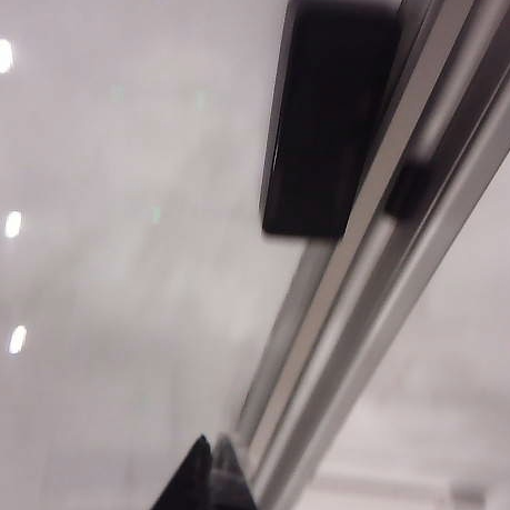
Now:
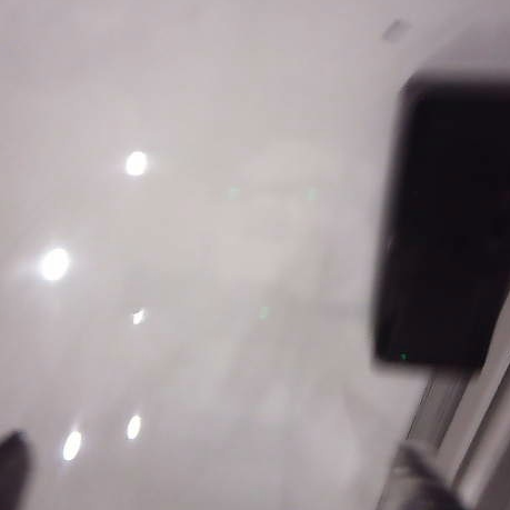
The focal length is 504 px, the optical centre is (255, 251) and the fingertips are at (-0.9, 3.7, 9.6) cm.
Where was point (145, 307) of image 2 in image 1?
[31, 209]
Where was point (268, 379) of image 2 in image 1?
[165, 271]
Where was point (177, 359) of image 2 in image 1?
[73, 257]
